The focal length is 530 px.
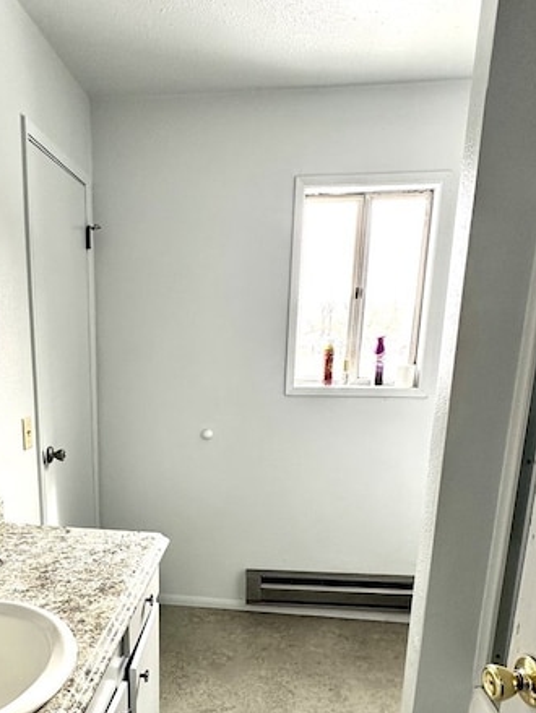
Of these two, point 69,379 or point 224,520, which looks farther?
point 224,520

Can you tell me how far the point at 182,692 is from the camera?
1897 millimetres

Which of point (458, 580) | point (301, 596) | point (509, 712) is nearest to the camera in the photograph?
point (509, 712)

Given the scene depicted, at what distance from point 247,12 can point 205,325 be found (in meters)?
1.15

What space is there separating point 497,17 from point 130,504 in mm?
2243

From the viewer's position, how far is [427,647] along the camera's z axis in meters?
1.57

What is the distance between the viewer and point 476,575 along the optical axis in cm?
159

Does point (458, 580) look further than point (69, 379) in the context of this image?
No

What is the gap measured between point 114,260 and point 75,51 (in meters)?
0.79

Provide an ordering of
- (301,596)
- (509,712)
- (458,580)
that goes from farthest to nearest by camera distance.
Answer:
(301,596) → (458,580) → (509,712)

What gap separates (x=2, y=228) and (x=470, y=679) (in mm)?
2004

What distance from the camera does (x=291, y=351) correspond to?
104 inches

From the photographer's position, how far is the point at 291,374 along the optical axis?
2649mm

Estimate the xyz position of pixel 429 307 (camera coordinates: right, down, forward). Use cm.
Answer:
(70, -18, 268)

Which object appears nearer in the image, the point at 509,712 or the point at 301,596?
the point at 509,712

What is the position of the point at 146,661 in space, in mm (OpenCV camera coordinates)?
(-306, 778, 1205)

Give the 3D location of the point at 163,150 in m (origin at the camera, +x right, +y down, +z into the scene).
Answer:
(-0.51, -0.89, 2.64)

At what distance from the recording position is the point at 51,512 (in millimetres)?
1948

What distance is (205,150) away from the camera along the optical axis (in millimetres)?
2646

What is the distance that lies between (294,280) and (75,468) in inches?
52.5

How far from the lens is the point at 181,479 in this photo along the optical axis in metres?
2.64

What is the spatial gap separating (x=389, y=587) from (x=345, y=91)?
228cm

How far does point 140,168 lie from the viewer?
2632mm
